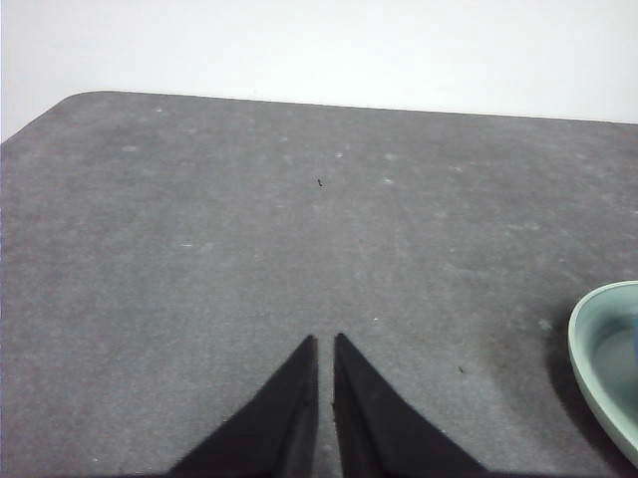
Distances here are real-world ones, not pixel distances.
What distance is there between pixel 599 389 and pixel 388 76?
0.551m

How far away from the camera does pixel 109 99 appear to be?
64.9 centimetres

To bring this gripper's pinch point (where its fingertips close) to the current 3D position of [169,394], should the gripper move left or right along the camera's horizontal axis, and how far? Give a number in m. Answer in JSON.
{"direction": "left", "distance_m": 0.086}

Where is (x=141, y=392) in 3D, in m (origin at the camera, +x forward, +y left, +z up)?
(0.246, 0.100, -0.083)

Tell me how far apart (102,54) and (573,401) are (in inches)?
27.59

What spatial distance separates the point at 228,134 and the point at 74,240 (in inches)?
10.45

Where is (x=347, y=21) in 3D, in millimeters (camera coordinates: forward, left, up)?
(650, -30, 312)

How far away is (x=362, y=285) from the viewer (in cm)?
33.9

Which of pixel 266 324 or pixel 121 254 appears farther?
pixel 121 254

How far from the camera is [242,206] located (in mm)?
423

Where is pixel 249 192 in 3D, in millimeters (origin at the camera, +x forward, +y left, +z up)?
(448, 76, 47)

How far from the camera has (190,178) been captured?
1.516ft

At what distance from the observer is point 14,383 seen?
0.798 ft

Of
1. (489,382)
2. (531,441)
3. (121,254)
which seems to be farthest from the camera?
(121,254)

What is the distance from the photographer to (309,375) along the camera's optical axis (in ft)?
0.321

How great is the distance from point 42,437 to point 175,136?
40.3cm

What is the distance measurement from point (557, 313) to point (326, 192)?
0.236 metres

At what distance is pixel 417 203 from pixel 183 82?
425mm

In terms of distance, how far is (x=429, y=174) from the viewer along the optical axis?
52.1 cm

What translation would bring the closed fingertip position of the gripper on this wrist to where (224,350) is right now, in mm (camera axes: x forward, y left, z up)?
(152, 63, -38)

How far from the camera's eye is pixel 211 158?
1.664 feet

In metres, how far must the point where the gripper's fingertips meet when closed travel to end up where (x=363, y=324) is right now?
0.184

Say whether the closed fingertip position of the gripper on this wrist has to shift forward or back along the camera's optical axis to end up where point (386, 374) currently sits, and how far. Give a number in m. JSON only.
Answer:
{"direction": "forward", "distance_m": 0.146}

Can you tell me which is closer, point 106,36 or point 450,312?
point 450,312

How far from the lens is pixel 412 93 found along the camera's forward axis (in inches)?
28.13

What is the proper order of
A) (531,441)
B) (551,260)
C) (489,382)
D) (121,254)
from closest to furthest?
(531,441), (489,382), (121,254), (551,260)

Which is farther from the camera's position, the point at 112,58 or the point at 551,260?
the point at 112,58
